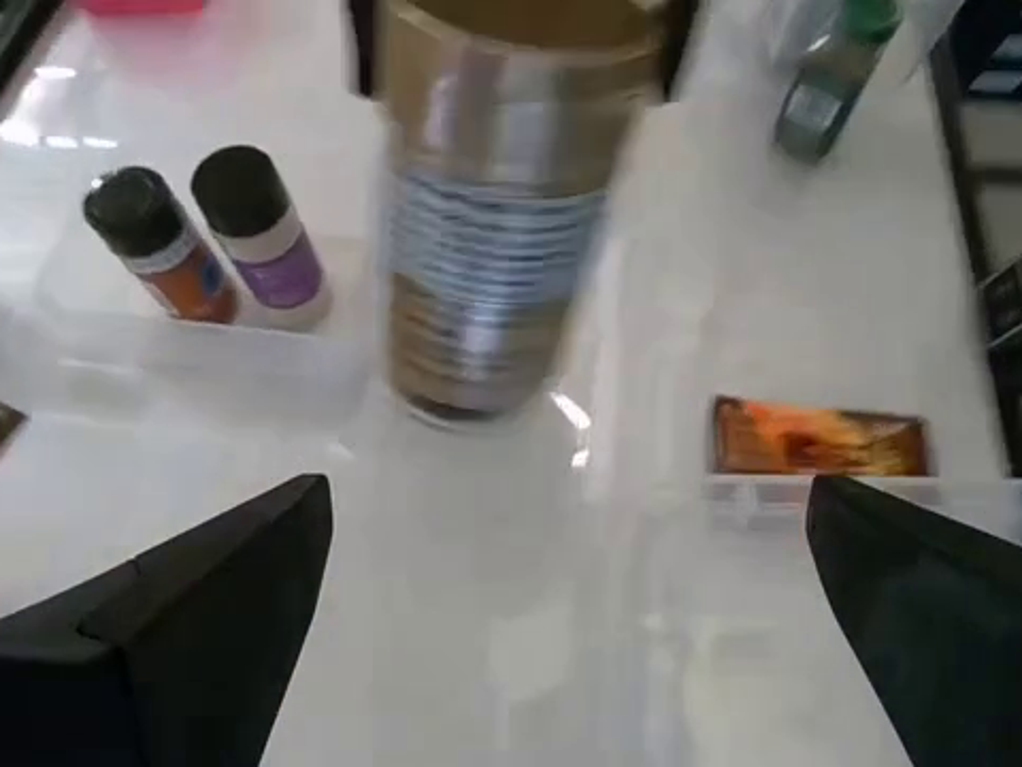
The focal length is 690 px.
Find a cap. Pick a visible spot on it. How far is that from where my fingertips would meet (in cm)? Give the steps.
Where the fingertips would meet: pixel (577, 510), depth ~ 11.0 cm
Cap: pixel (237, 182), depth ~ 35.0 cm
Ahead = object depth - fingertip depth = 35.0 - 11.0 = 24.0 cm
Right of the fingertips ~ -15.1 cm
Down from the fingertips ~ -12.5 cm
Total distance = sqrt(ahead**2 + right**2 + down**2) = sqrt(24.0**2 + (-15.1)**2 + (-12.5)**2) = 31.0 cm
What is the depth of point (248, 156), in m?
0.356
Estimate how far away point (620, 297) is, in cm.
44.7
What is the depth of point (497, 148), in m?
0.130
